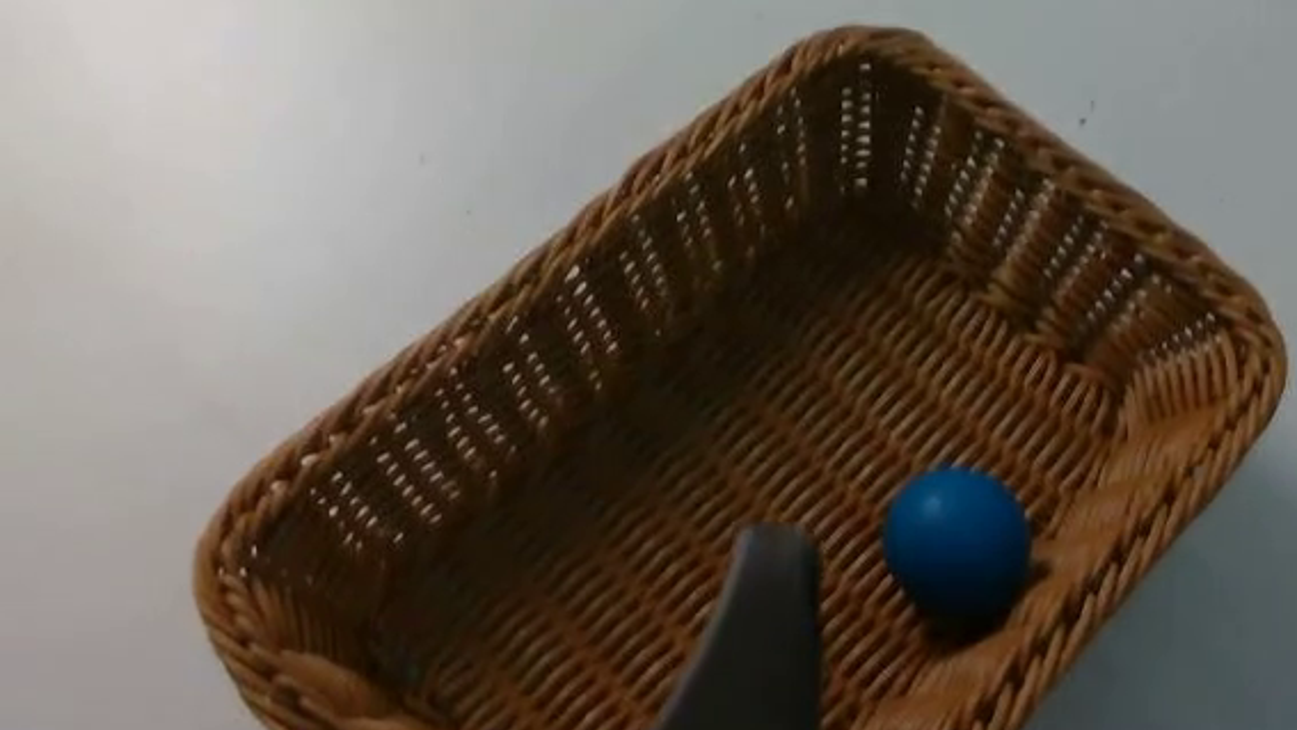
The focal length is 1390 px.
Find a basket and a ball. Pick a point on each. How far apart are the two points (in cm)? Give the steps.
Basket: pixel (756, 419), depth ~ 48.1 cm
Ball: pixel (959, 541), depth ~ 41.6 cm
Gap in the image plane ~ 6.6 cm
Depth gap = 48.1 - 41.6 = 6.5 cm
Straight-line distance = sqrt(gap in the image plane**2 + depth gap**2) = sqrt(6.6**2 + 6.5**2) = 9.3 cm
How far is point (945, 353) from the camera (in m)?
0.498
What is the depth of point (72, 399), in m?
0.480
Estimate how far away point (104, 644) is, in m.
0.436
